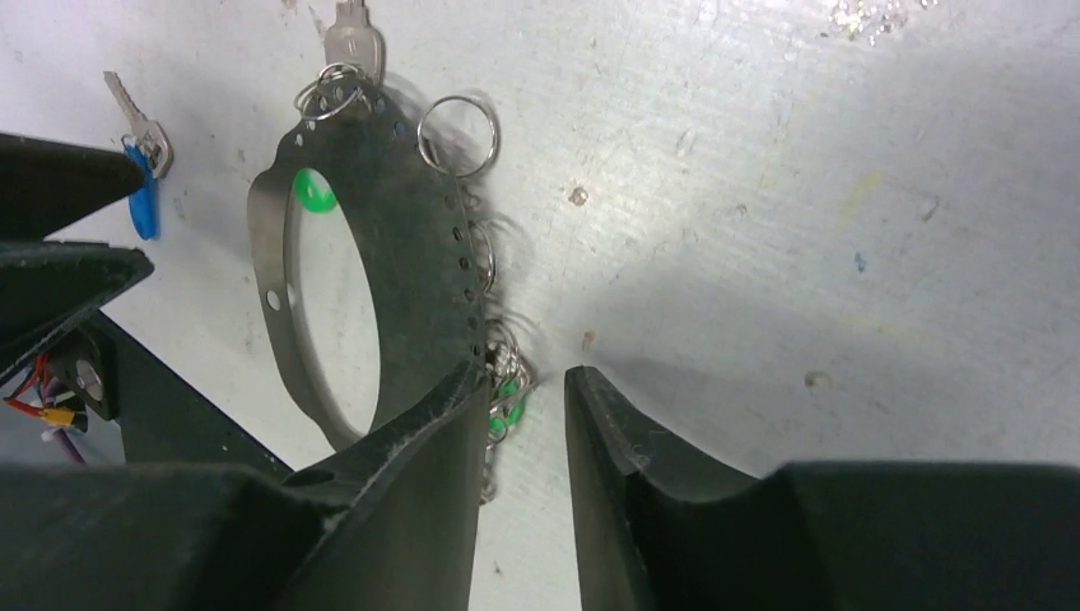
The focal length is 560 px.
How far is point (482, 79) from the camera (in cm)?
15.9
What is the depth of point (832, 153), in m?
0.121
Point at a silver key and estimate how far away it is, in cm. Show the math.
Location: (148, 133)
Edge pixels: (116, 73), (167, 171)
Apparent size = √((167 − 116)² + (171 − 73)²) = 110 px
Actual size ≈ 5.2 cm
Depth = focal length × actual size ÷ apparent size = 560 × 5.2 ÷ 110 = 26.5 cm
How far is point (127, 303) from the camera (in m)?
0.321
